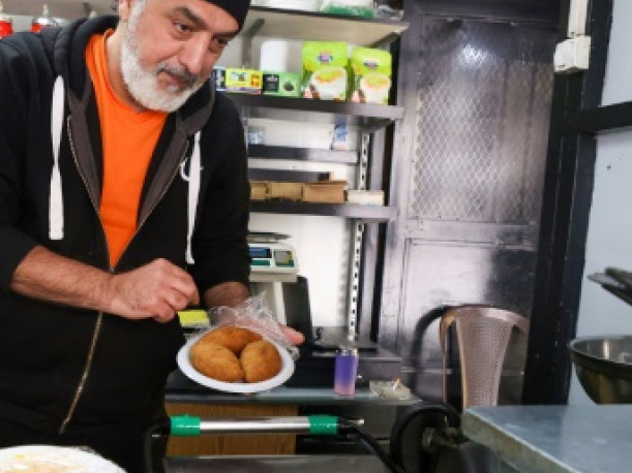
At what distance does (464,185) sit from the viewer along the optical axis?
3.82 metres

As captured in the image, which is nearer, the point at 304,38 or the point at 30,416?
the point at 30,416

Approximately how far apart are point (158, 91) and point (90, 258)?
1.63 feet

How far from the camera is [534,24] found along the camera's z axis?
389 cm

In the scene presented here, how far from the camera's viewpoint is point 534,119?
155 inches

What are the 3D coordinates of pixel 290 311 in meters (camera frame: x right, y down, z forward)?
(-0.17, 0.43, 3.26)

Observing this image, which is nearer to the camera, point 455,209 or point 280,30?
point 280,30

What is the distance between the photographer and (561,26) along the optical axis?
215 centimetres

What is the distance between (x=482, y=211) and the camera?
385 cm

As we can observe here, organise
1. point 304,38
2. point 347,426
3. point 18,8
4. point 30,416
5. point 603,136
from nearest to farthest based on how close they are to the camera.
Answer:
1. point 347,426
2. point 30,416
3. point 603,136
4. point 18,8
5. point 304,38

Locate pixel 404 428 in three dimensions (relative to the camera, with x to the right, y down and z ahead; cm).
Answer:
(16, 37, 115)

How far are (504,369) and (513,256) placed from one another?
2.45 ft

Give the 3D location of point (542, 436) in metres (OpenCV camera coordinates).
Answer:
(0.23, 0.22, 0.66)

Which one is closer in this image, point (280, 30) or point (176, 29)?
point (176, 29)

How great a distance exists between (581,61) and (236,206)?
1177 millimetres

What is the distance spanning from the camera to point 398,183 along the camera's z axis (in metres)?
3.61

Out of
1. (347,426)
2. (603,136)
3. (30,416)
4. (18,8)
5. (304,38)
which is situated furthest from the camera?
(304,38)

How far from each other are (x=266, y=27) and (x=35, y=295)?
217 cm

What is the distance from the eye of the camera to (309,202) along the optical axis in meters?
3.00

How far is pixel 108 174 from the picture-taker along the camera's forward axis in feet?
5.17

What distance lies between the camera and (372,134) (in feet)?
11.8

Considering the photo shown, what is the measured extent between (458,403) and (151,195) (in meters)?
2.78

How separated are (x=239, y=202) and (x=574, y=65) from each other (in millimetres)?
1150
